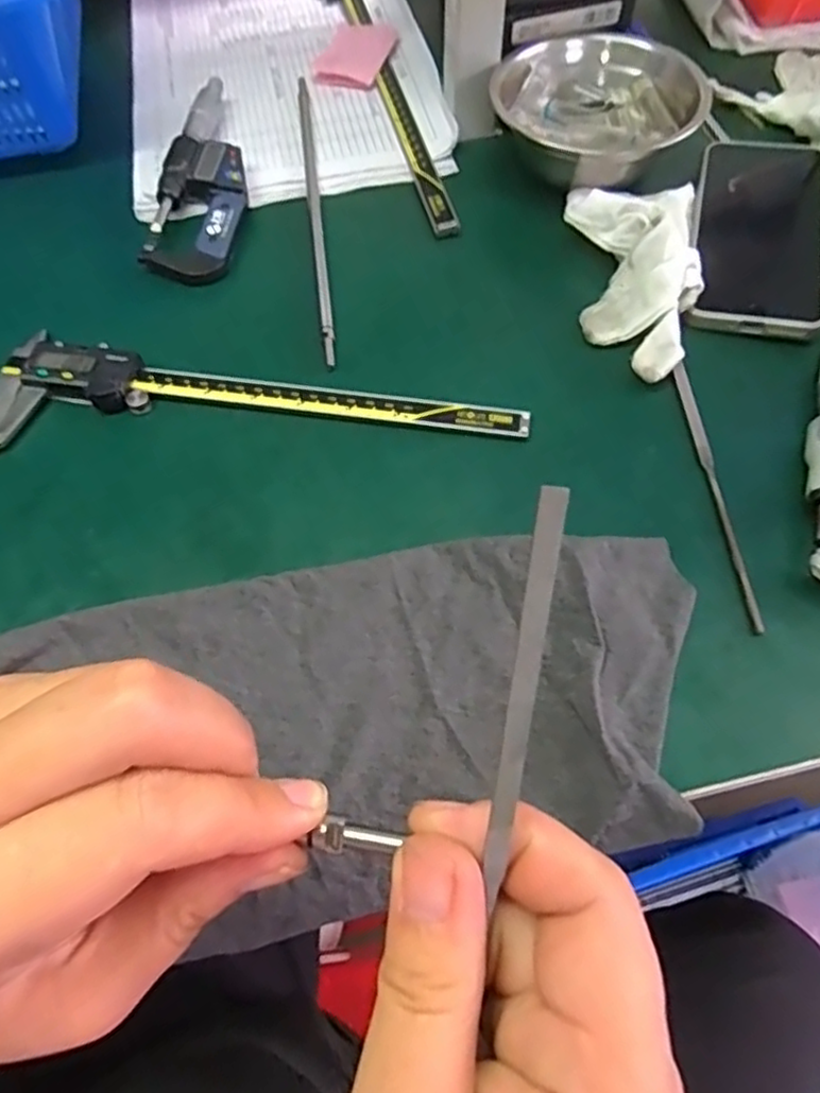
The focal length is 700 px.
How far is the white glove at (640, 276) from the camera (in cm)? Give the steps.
Edges: (627, 193), (648, 383)
Real size ≈ 10.7 cm
Size in the image = √((648 - 627)² + (383 - 193)²) = 191 px
Depth = focal length × real size / size in the image = 700 × 10.7 / 191 = 39.2 cm
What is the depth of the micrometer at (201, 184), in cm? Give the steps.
Edges: (220, 79), (168, 277)
Real size ≈ 13.5 cm
Size in the image = √((220 - 168)² + (277 - 79)²) = 205 px
Depth = focal length × real size / size in the image = 700 × 13.5 / 205 = 46.1 cm
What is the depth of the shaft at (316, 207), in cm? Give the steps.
Edges: (301, 78), (331, 369)
Real size ≈ 18.9 cm
Size in the image = √((331 - 301)² + (369 - 78)²) = 293 px
Depth = focal length × real size / size in the image = 700 × 18.9 / 293 = 45.2 cm
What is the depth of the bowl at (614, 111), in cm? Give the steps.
Edges: (490, 100), (711, 100)
Real size ≈ 14.4 cm
Size in the image = 711 - 490 = 221 px
Depth = focal length × real size / size in the image = 700 × 14.4 / 221 = 45.6 cm
